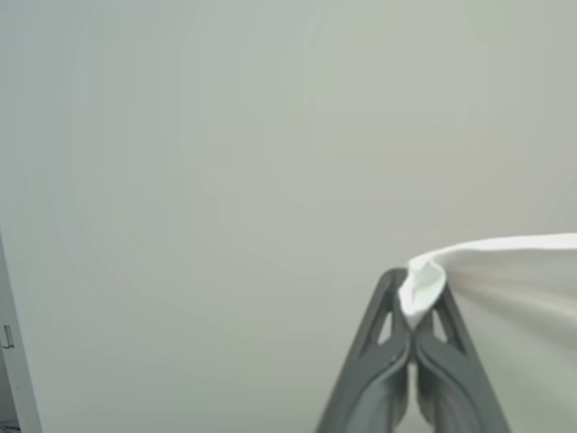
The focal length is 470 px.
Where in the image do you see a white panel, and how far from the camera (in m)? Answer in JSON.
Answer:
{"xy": [356, 112], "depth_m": 0.594}

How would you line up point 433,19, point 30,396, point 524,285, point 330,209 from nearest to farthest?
point 524,285
point 433,19
point 330,209
point 30,396

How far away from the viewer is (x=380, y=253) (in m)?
0.642

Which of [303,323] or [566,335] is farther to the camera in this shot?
[303,323]

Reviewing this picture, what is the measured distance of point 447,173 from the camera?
1.993ft

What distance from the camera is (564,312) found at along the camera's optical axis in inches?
4.47

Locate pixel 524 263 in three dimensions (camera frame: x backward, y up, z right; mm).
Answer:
(-110, -12, 59)

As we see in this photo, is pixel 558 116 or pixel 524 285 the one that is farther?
pixel 558 116

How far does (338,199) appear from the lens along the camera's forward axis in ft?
2.056

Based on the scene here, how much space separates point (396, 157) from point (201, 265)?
29.6 centimetres

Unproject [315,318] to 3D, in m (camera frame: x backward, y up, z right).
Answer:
(-0.675, -0.145, 0.039)

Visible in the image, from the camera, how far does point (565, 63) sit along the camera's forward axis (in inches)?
22.01

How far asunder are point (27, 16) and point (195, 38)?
0.586ft

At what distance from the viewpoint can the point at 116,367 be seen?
71.5cm

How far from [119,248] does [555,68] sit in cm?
61.0

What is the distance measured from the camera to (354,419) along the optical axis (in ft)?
0.214

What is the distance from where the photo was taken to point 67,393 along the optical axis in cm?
73.4

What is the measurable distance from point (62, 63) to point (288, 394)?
51.7 cm
